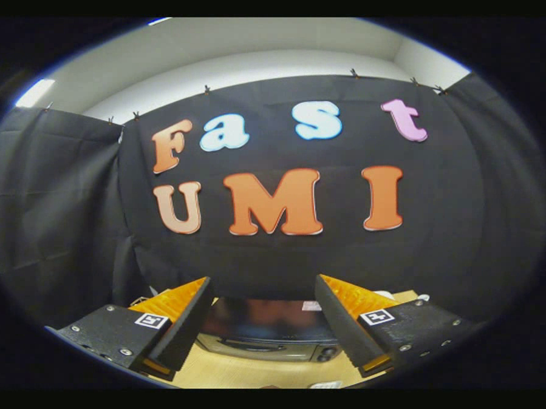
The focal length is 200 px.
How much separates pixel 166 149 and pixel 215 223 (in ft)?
1.65

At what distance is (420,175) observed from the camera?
1.952 feet

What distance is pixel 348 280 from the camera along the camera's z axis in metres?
0.67

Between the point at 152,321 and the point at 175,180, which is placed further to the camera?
the point at 175,180

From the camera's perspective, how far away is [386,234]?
0.64 metres

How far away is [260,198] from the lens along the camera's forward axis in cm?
73.9

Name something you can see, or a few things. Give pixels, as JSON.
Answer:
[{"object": "pale wooden desk", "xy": [234, 374]}]

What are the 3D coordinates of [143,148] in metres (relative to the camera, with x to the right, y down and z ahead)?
(-0.718, -0.370, 0.899)

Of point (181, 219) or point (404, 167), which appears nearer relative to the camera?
point (404, 167)

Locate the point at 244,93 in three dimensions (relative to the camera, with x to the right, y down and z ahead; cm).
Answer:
(-11.9, -57.0, 74.8)

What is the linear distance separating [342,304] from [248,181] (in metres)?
0.69

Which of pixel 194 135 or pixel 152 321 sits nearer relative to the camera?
pixel 152 321

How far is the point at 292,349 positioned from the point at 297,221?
1.599 feet

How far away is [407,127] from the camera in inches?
23.50

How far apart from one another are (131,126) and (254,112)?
0.85 m

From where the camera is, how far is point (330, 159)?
67.2 centimetres

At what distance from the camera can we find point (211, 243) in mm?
807

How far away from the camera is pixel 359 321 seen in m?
0.07
